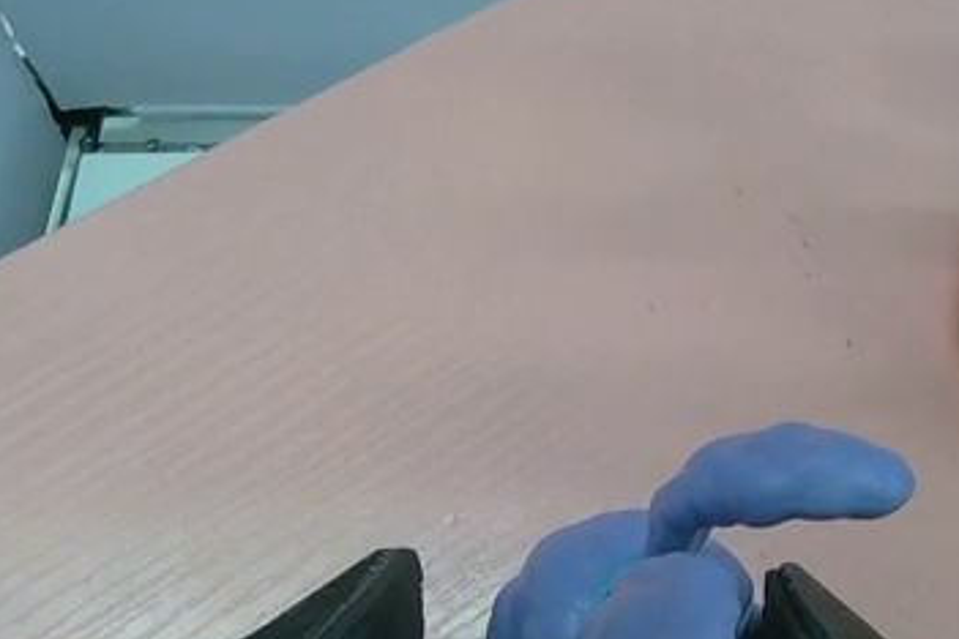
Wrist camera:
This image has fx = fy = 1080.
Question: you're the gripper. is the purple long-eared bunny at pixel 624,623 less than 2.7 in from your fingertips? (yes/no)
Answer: Yes.

